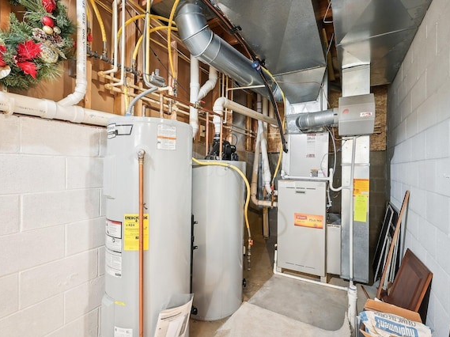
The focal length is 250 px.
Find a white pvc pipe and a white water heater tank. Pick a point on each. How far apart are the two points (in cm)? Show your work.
White pvc pipe: at (351, 210), depth ~ 207.2 cm
White water heater tank: at (217, 240), depth ~ 202.2 cm
Gap in the image plane ~ 111.5 cm
Depth gap = 207.2 - 202.2 = 5.0 cm
Total distance = sqrt(gap in the image plane**2 + depth gap**2) = sqrt(111.5**2 + 5.0**2) = 111.6 cm
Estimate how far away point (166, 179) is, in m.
1.534
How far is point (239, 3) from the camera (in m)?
1.752
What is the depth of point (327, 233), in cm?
263.6
